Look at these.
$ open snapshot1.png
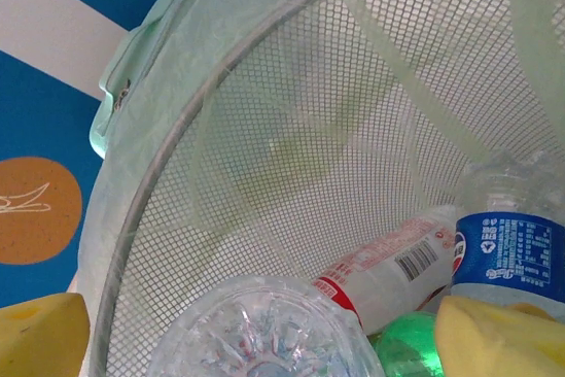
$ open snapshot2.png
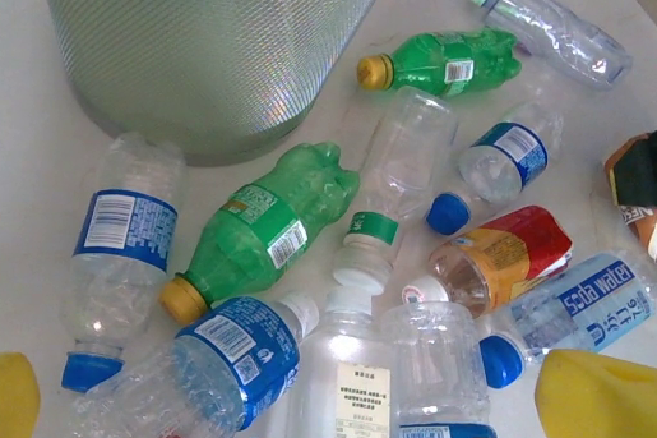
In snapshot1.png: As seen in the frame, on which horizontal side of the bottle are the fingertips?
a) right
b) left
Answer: b) left
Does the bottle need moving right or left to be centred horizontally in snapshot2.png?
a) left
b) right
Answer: b) right
